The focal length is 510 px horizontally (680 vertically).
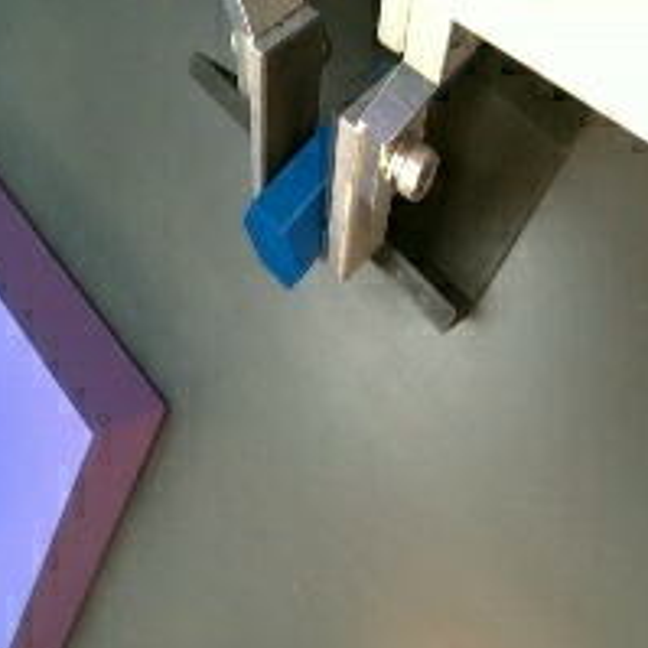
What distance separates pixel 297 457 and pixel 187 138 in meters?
0.129

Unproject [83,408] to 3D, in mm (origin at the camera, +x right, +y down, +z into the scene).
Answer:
(-107, 28, 219)

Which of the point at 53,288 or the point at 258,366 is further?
the point at 53,288

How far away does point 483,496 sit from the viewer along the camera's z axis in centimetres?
20.6

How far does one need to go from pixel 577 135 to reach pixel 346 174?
10.9 centimetres

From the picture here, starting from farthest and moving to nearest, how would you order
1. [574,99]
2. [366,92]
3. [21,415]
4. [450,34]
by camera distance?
[21,415] → [574,99] → [366,92] → [450,34]

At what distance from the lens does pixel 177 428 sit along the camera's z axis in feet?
0.855

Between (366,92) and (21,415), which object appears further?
(21,415)

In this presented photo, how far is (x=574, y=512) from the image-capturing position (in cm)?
19.4

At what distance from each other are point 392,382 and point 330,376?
0.028 m

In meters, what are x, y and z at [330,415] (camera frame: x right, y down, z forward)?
(0.003, 0.030, 0.228)

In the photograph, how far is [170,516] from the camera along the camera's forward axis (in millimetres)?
265

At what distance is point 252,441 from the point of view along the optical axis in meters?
0.244

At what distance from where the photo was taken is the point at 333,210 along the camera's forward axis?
133 millimetres

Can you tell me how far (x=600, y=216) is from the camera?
186 mm

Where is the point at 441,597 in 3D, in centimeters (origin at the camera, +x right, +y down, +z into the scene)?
(4.8, 8.4, 21.4)

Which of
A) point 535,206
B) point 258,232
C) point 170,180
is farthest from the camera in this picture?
point 170,180

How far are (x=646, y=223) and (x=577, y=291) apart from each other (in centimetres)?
2.7

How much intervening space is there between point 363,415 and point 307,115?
0.107 meters

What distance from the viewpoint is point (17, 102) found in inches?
11.60

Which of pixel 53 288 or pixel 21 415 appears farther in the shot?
pixel 53 288

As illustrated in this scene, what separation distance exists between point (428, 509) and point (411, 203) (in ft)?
0.308

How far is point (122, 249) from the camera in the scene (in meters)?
0.269
